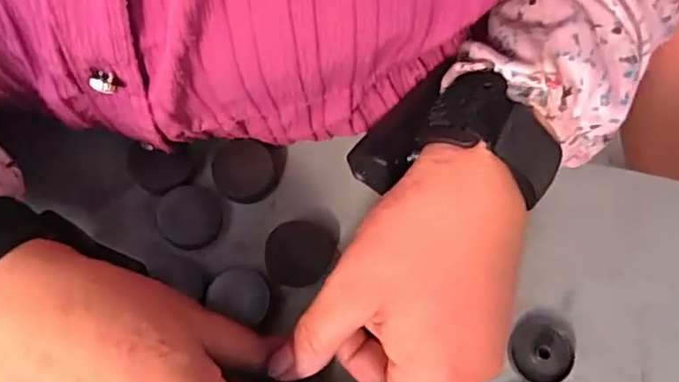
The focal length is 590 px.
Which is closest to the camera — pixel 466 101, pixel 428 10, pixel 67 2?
pixel 67 2

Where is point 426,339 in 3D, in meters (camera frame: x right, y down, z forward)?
(0.035, 0.059, 0.236)

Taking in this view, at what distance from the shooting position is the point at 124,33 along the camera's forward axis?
8.05 inches

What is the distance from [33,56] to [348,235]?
0.177 meters

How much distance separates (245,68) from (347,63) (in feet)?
0.129

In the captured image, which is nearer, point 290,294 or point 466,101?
point 466,101

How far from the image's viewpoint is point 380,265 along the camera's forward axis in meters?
0.239

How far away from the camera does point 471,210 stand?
0.792ft

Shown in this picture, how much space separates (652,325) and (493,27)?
0.599ft

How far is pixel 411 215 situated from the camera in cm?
23.9

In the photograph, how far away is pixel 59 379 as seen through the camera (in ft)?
0.673

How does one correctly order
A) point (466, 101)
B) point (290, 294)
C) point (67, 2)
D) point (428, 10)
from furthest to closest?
1. point (290, 294)
2. point (466, 101)
3. point (428, 10)
4. point (67, 2)

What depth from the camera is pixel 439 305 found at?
0.237 m

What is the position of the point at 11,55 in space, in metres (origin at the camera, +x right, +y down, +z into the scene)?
(-0.125, -0.052, 0.226)

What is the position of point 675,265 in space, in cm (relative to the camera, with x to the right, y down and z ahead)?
(18.4, 4.1, 32.8)

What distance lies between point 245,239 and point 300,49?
0.452 feet

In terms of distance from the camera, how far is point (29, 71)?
0.236 metres

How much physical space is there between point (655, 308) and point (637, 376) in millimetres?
38

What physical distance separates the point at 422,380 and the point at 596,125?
0.128 metres

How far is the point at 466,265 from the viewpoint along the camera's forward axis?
242 millimetres

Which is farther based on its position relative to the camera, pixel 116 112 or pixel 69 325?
pixel 116 112

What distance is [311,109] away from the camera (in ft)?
0.912

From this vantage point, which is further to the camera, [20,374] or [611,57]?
[611,57]
